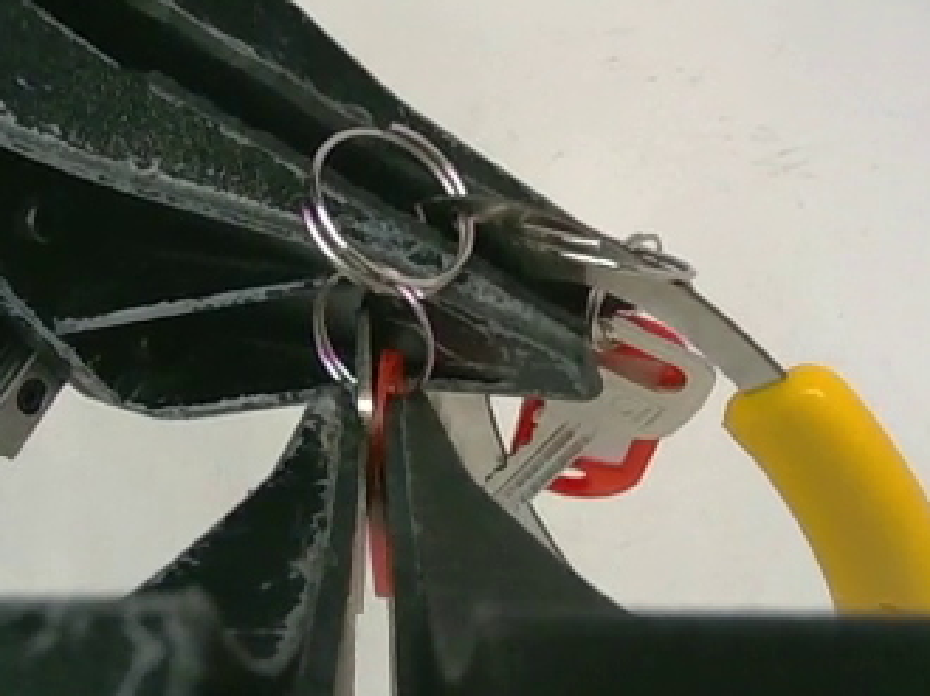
Operator: Horizontally in the camera view, the space between the red-tagged key located at (384, 471) and the red tag located at (612, 474) lies on which side of the red tag located at (612, 474), left or right? Return JSON.
Robot: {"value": "left"}
Operator: From this camera angle, which side of the red-tagged key located at (384, 471) should you search to find the red tag located at (612, 474): left or right? Return JSON.
Robot: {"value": "right"}
